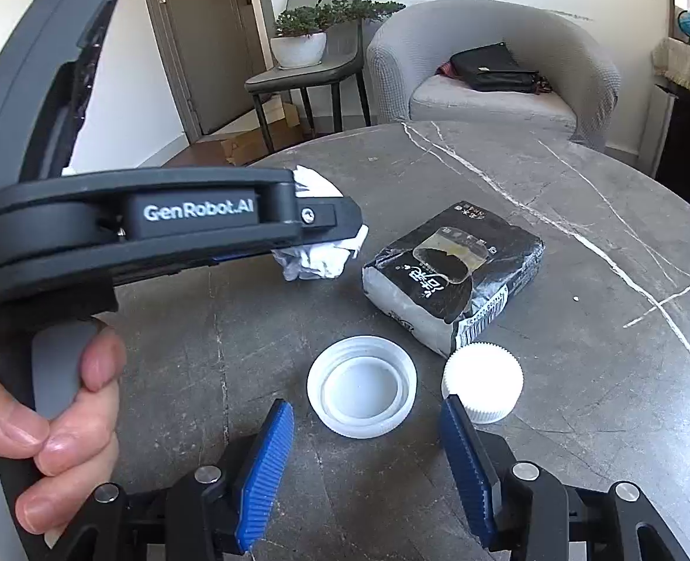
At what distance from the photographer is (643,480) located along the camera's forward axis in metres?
0.082

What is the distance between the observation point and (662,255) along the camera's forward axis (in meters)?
0.160

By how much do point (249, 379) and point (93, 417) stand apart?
74 millimetres

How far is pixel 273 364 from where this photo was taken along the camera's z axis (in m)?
0.151

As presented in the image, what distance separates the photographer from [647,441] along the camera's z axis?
0.092 m

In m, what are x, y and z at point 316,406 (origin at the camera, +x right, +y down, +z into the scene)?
(-0.011, 0.046, 0.127)

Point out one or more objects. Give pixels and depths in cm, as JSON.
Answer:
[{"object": "black-and-white snack packet", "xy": [452, 270], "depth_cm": 13.9}, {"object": "ball", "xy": [317, 261], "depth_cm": 14.6}, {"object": "upturned white lid", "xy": [362, 385], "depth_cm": 13.4}, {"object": "ribbed white cap", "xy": [482, 381], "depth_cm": 11.8}]

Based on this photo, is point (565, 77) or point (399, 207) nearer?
point (399, 207)

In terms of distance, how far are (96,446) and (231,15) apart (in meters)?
2.860

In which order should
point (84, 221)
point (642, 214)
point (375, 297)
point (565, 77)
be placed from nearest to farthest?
point (84, 221) < point (375, 297) < point (642, 214) < point (565, 77)

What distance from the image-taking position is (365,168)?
27.1 cm

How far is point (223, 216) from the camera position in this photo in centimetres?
7.4

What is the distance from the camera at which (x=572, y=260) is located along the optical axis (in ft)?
0.554

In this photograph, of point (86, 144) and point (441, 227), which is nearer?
point (441, 227)

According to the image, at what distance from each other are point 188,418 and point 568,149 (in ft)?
1.158

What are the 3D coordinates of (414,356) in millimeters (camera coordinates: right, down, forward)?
(29, 31, 143)

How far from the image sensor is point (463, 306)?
12.6cm
